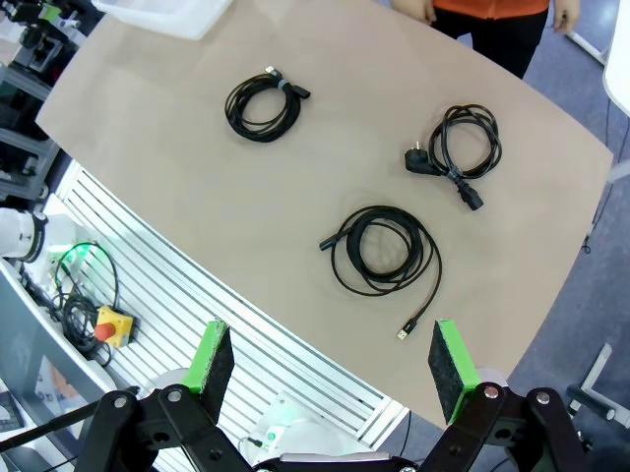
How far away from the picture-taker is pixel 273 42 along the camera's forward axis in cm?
60.6

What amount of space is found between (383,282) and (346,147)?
224 mm

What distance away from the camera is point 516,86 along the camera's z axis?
536 millimetres

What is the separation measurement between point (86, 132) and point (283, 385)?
702mm

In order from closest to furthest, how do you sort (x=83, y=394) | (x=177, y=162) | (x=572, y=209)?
(x=572, y=209) → (x=177, y=162) → (x=83, y=394)

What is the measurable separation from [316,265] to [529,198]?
1.221ft

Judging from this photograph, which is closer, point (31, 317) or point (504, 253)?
point (504, 253)

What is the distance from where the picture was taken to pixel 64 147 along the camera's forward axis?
663mm

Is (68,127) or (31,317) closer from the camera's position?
(68,127)

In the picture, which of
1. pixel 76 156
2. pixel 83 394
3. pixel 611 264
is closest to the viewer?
pixel 76 156

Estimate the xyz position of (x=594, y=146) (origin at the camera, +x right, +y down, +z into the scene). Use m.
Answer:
(0.516, -0.179, 0.507)

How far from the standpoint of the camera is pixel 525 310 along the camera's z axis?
0.51 meters

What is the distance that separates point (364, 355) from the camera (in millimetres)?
539

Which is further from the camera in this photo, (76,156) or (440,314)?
(76,156)

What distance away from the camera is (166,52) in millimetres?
640

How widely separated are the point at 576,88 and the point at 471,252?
153.1 cm

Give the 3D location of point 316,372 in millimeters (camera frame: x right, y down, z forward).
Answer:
(-1, 262, 689)

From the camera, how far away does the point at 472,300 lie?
0.52 m

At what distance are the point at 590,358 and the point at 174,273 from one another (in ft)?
5.66

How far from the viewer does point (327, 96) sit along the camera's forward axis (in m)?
0.58

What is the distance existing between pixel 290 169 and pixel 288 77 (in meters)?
0.18

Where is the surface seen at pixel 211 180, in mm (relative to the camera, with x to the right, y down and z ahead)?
(-183, -107, 598)

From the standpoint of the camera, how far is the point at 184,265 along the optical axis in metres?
0.75
